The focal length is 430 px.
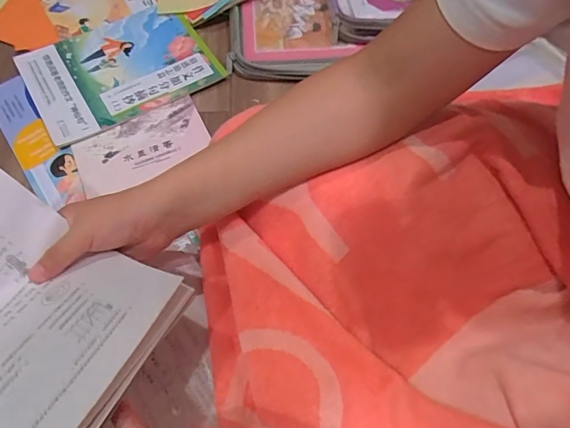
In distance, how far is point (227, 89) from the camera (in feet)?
2.012

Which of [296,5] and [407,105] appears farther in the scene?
[296,5]

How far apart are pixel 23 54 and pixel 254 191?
47.2cm

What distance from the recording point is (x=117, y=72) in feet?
1.936

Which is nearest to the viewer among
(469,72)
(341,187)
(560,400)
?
(560,400)

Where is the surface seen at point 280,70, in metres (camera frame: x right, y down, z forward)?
(-0.010, -0.203, 0.620)

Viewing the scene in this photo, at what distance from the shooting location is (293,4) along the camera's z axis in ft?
2.164

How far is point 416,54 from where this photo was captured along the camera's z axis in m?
0.344

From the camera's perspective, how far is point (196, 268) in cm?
42.9

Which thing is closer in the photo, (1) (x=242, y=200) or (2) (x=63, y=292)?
(2) (x=63, y=292)

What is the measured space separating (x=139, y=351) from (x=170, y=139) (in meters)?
0.348

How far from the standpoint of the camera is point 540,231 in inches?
14.80

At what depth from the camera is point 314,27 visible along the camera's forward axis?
2.136 ft

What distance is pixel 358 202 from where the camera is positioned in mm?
383

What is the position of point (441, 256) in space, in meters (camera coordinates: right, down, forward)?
(0.129, 0.036, 0.388)

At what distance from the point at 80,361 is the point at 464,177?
33.2cm

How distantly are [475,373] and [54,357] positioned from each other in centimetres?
31.7

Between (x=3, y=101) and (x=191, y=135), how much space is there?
27.9 centimetres

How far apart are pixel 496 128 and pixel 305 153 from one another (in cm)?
17.4

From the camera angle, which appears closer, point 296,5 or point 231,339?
point 231,339

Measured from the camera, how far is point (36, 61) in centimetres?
58.2

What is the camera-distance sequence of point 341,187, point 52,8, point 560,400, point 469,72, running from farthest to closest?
1. point 52,8
2. point 341,187
3. point 469,72
4. point 560,400

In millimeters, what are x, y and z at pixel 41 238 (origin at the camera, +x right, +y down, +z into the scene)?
(-200, 20, 326)
